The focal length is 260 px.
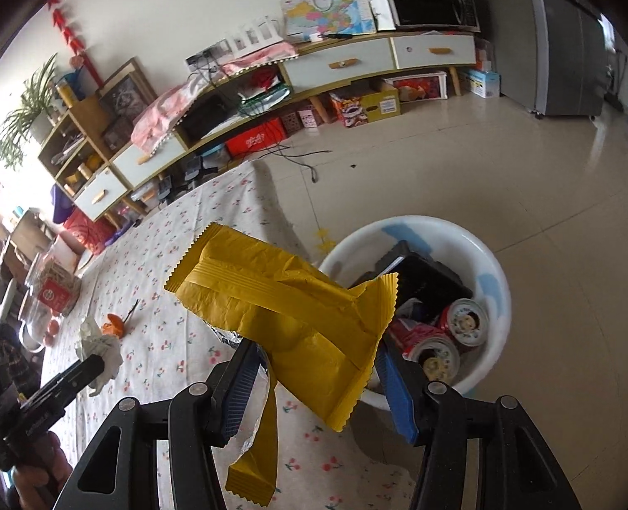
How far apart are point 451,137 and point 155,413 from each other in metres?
1.09

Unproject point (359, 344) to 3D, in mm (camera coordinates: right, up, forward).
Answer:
(20, -38, 104)

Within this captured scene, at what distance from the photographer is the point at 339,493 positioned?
12.2 cm

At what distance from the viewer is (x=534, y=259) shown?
45.9 centimetres

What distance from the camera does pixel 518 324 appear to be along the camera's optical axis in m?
0.40

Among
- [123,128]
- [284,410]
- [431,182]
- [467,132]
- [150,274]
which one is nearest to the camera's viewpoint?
[284,410]

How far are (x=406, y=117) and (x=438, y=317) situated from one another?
1066mm

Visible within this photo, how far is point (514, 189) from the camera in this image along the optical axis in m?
0.59

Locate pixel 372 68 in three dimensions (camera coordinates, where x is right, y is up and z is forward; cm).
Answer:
(25.1, 82.8, 89.0)

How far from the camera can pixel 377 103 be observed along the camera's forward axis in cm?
96.0

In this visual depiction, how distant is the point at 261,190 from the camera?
37.5cm

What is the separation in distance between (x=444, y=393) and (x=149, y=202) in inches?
59.48

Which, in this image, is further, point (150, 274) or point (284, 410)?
point (150, 274)

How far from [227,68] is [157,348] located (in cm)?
106.9

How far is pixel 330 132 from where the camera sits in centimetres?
105.8

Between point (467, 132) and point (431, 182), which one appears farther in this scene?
point (467, 132)

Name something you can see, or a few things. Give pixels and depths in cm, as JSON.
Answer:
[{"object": "yellow snack wrapper", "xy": [283, 311], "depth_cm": 10.5}, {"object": "white trash bin", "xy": [494, 268], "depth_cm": 19.0}]

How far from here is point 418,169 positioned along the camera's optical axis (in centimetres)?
75.4
